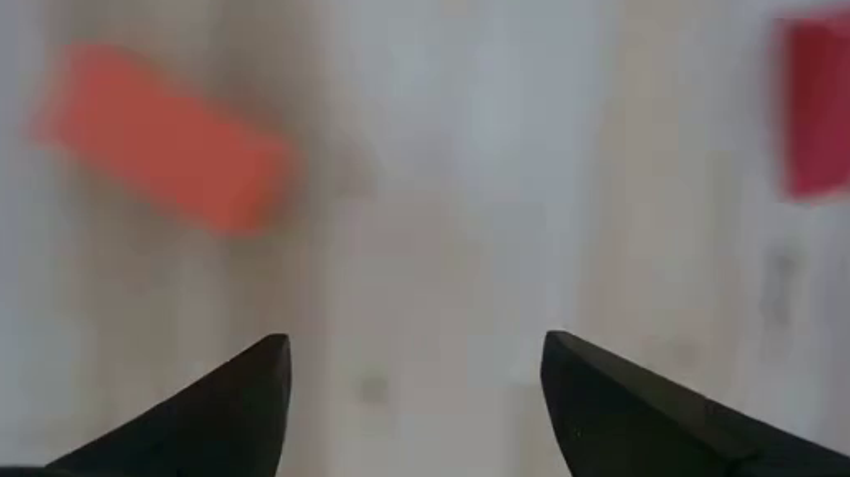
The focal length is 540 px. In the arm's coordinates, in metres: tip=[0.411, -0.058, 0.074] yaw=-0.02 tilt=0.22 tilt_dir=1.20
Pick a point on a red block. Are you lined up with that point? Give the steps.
Red block: at (835, 40)
Going straight down, the gripper lands at: (383, 290)
Error right in the picture ≈ 0.145 m
Error up in the picture ≈ 0.082 m
Picture right, in the arm's axes = (cos(yaw), sin(yaw)) = (cos(-0.02), sin(-0.02)) = (1.000, -0.020)
Picture up, in the arm's axes = (-sin(yaw), cos(yaw)) = (0.020, 1.000)
Move = error right * picture right + error up * picture up = 0.145 * (1.000, -0.020) + 0.082 * (0.020, 1.000) = (0.147, 0.079) m
Target = tip + move = (0.411, -0.058) + (0.147, 0.079) = (0.558, 0.021) m
Distance to move = sqrt(0.147^2 + 0.079^2) = 0.167 m
Lined up (within 0.02 m)? 0.167 >= 0.02, so no
